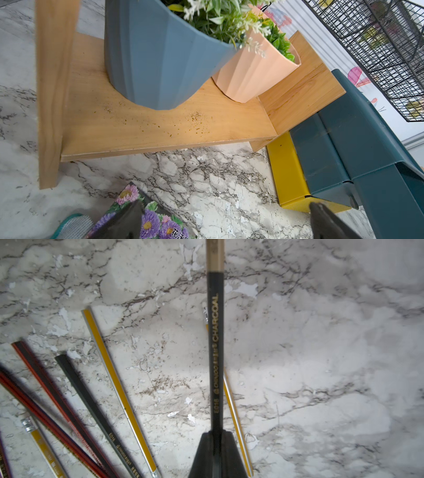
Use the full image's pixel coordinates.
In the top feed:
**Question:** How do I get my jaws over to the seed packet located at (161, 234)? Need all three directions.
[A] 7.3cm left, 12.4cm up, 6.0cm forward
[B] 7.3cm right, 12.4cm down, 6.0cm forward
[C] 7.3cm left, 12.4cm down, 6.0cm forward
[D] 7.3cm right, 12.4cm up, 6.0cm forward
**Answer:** [C]

